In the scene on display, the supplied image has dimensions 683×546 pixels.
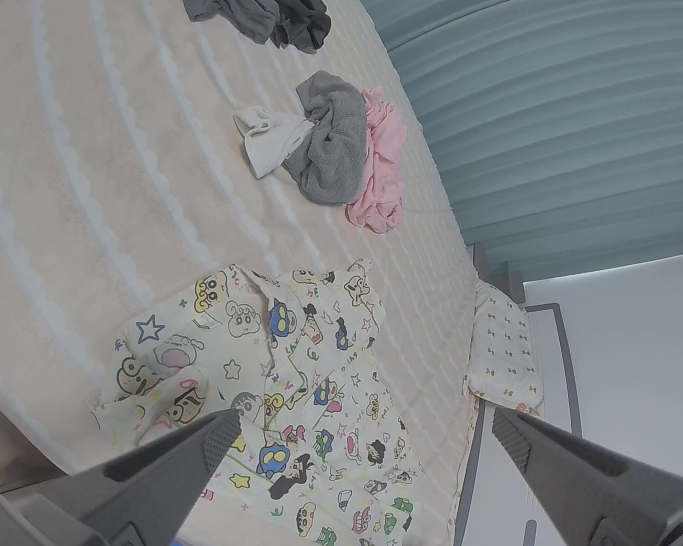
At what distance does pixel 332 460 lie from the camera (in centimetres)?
35.4

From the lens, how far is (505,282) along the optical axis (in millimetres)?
1507

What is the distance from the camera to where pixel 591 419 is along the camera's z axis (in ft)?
2.42

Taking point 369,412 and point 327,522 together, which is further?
point 369,412

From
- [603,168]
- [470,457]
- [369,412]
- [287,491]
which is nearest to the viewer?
[287,491]

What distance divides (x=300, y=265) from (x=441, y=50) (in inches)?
57.49

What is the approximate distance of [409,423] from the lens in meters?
0.56

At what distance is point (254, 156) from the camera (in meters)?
0.33

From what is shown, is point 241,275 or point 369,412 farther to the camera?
point 369,412

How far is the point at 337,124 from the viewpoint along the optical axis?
380mm

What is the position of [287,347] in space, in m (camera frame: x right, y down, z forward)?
(-0.068, 0.091, 0.326)

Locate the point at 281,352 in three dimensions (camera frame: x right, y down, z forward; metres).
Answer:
(-0.074, 0.097, 0.322)

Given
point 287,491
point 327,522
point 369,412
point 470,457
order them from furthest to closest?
point 470,457, point 369,412, point 327,522, point 287,491

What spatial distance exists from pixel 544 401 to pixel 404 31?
6.360 ft

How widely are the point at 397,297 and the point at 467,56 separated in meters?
1.35

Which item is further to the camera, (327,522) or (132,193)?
(327,522)

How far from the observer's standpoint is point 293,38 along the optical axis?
0.45 meters

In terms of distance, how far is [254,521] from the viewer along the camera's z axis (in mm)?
240

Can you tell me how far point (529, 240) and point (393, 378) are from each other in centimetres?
150.7

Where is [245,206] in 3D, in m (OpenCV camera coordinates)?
(-0.123, -0.085, 0.335)

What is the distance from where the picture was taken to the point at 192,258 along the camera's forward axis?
0.27 meters

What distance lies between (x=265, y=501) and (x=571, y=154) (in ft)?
5.96

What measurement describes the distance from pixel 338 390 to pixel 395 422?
18.8 cm
